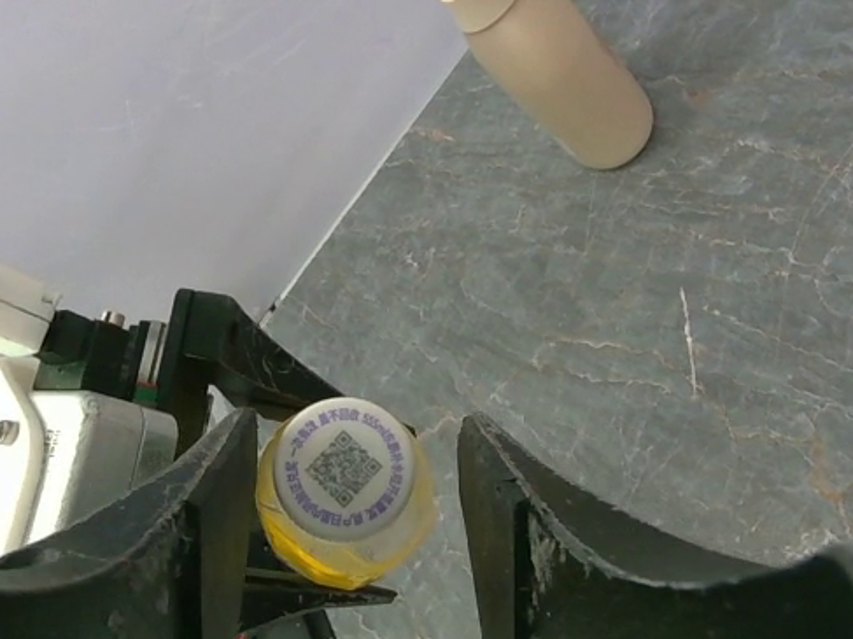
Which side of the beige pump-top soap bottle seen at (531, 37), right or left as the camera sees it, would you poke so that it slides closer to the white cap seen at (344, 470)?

right

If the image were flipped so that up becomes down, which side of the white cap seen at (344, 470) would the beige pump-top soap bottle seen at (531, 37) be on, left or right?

right

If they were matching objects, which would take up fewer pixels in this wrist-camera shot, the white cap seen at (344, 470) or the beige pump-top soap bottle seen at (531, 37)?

the beige pump-top soap bottle

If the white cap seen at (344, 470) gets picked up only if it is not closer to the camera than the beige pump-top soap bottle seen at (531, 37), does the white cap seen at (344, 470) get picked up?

no

